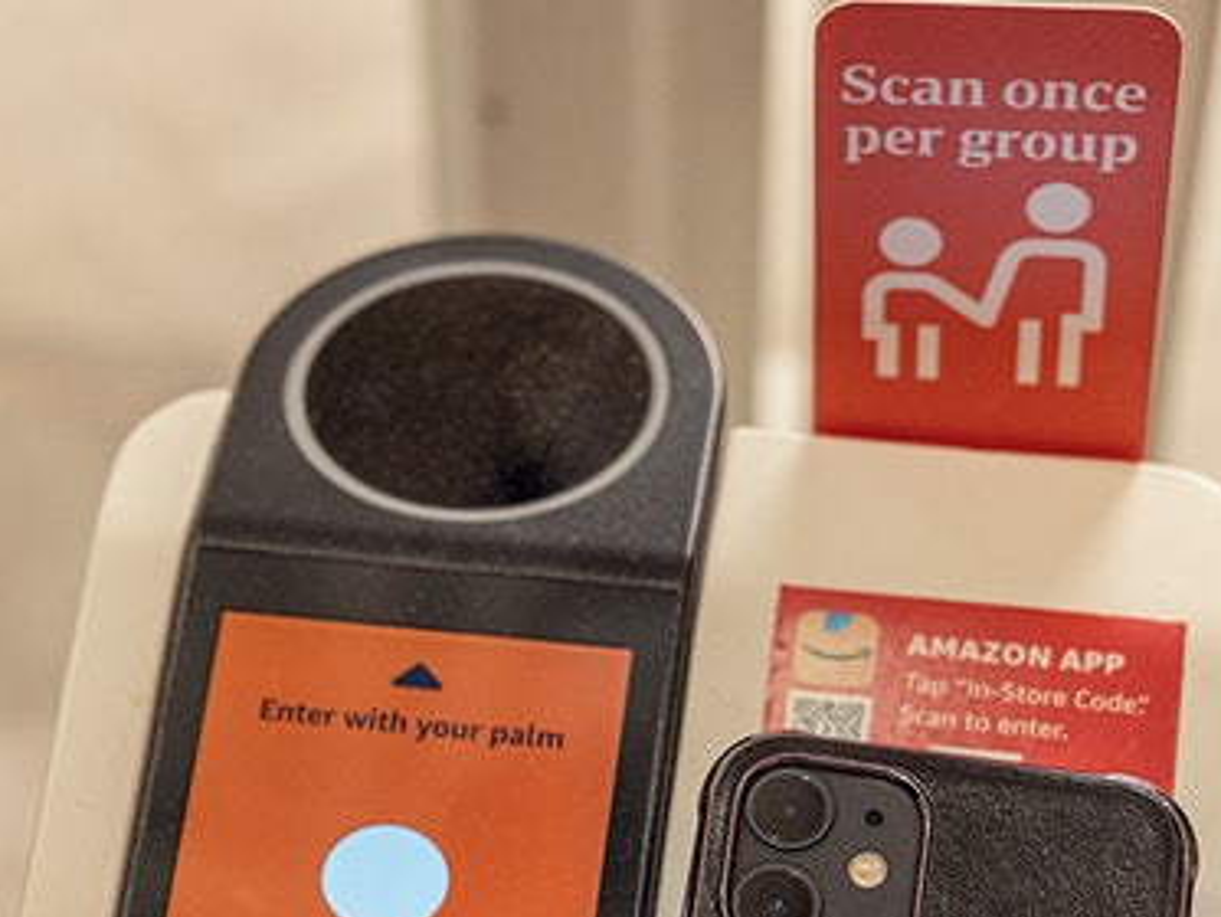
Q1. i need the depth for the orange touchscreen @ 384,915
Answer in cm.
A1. I'd say 80.2 cm.

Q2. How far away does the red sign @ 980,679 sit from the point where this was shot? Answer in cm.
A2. Depth: 81.7 cm.

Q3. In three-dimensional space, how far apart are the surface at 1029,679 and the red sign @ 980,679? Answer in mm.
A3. 8 mm

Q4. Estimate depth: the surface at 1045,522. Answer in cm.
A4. It's about 83.4 cm away.

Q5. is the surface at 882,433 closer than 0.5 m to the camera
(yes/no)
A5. No

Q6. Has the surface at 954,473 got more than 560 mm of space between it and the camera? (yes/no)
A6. Yes

